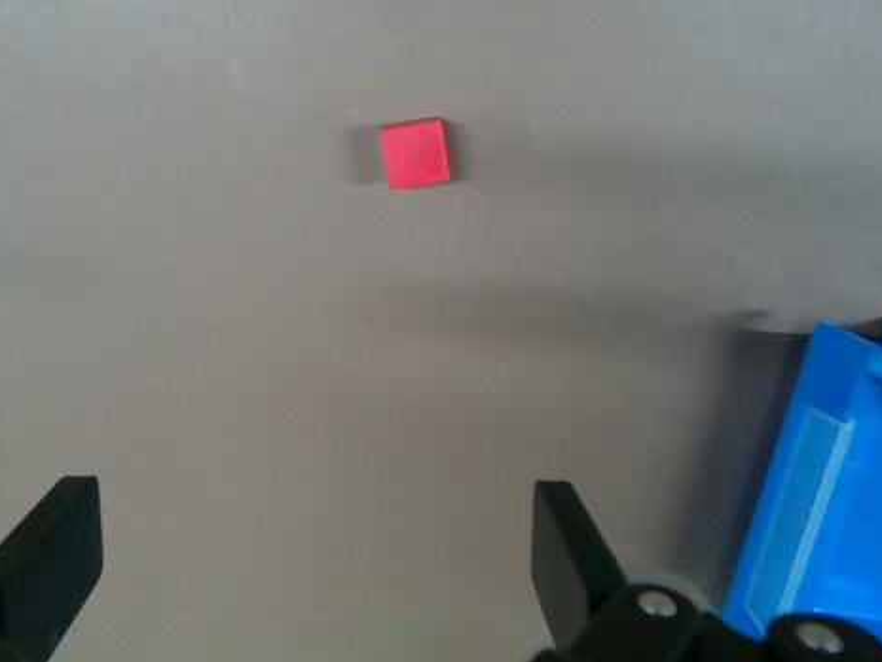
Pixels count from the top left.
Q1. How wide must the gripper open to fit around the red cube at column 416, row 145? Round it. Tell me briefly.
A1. Around 3 cm, I'd say.

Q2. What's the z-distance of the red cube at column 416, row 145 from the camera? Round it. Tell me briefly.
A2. Roughly 41 cm from the viewpoint.

